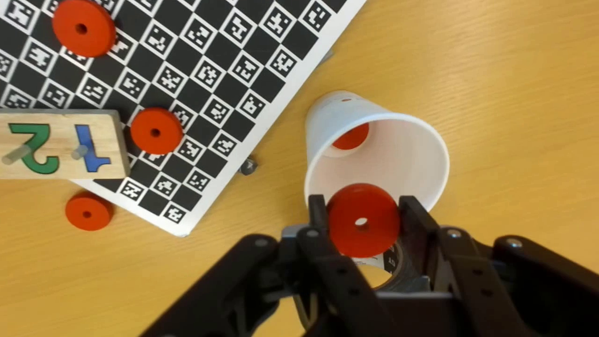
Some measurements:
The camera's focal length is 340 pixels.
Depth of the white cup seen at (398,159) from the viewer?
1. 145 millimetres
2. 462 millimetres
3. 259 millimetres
3.

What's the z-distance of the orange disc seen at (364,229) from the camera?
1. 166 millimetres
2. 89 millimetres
1.

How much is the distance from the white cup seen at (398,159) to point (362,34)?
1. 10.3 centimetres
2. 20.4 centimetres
1.

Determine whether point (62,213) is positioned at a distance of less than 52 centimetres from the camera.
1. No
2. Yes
2.

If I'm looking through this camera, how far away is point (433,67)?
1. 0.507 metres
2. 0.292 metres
2.

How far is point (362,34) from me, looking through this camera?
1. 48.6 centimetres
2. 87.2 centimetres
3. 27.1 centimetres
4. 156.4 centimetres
3.

